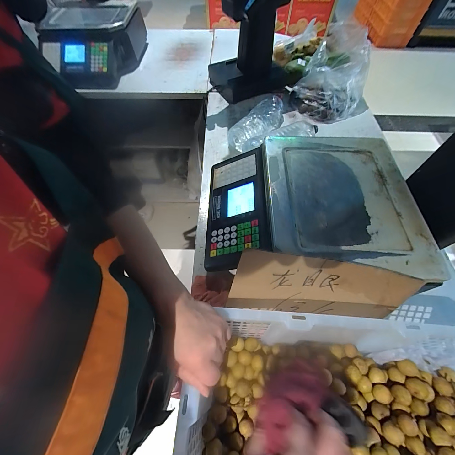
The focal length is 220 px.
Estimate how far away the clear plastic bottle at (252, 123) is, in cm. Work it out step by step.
Opposite edges: (227, 142), (283, 105)
Physical span ≈ 21.4 cm
Span in pixels = sqrt((283 - 227)^2 + (142 - 105)^2) = 67 px
Distance from the camera = focal length * physical span / span in pixels = 220 * 21.4 / 67 = 70.3 cm
